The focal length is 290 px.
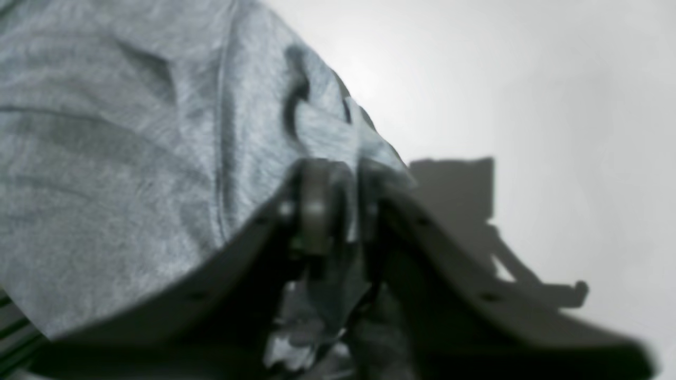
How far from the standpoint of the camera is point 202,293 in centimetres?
5.7

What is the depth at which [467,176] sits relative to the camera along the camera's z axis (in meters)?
0.15

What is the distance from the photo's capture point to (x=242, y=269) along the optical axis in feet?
0.21

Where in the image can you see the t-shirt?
[132, 132]

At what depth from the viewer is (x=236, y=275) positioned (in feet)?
0.20

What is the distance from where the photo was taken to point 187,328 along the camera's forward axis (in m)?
0.05

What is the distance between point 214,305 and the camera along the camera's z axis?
0.175 feet

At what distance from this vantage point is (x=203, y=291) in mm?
57
